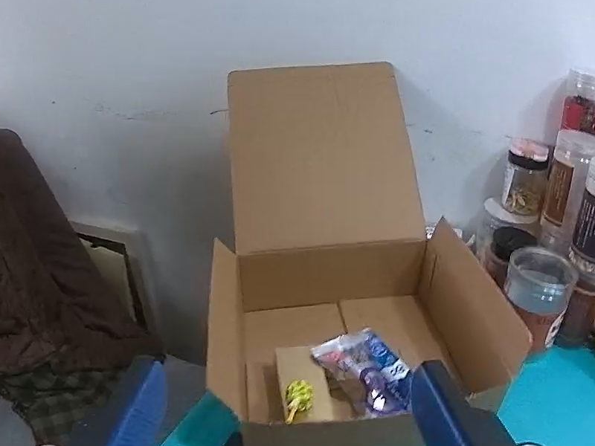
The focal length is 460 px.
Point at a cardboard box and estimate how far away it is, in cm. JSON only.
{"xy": [332, 253], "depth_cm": 53.0}
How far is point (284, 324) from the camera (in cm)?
54.0
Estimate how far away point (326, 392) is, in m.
0.404
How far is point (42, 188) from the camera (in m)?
0.780
